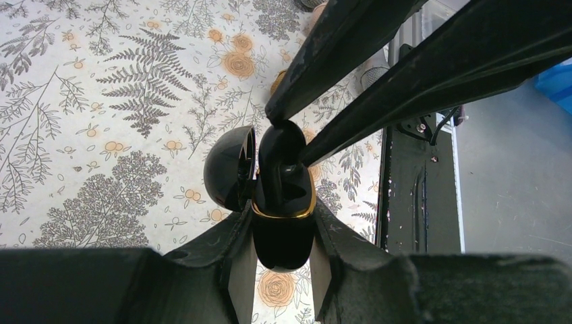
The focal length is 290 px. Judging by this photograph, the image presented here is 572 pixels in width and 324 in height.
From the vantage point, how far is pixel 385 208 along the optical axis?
1.278ft

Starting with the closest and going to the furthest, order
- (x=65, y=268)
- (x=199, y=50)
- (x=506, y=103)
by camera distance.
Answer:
(x=65, y=268) < (x=199, y=50) < (x=506, y=103)

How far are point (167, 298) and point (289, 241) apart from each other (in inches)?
2.27

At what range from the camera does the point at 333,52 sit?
0.074m

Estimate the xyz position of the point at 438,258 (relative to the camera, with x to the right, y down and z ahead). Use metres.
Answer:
(0.018, 0.011, 0.034)

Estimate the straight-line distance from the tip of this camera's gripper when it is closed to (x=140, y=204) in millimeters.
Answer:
205

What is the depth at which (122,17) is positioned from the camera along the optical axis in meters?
0.368

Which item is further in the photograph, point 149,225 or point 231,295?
point 149,225

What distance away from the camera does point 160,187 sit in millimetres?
304

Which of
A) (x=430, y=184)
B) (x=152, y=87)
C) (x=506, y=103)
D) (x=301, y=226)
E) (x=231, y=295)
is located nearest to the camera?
(x=231, y=295)

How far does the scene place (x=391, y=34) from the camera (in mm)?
92

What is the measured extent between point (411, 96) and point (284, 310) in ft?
0.945

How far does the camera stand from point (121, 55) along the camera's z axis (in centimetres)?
34.8

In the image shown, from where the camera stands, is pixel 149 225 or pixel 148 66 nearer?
pixel 149 225

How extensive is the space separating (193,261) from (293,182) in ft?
0.148

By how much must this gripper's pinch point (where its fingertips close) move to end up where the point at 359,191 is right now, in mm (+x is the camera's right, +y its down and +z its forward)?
(99, 16, 238)

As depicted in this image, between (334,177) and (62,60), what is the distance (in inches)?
13.68

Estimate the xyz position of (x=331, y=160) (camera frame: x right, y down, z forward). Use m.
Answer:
(0.059, -0.005, 0.391)

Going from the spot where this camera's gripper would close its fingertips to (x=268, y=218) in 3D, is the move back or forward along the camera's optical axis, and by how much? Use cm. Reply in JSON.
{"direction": "back", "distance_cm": 5.5}

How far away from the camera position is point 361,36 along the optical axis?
0.077 m

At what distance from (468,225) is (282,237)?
16.88 inches

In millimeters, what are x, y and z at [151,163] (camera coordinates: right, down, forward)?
(-146, -1, 311)

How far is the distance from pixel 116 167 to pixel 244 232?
10.21 inches

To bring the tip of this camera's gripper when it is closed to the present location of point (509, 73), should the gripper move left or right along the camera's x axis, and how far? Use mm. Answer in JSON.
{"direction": "right", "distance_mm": 71}

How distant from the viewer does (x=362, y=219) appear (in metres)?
0.372

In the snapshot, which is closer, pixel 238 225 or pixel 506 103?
pixel 238 225

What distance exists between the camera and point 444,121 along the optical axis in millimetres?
487
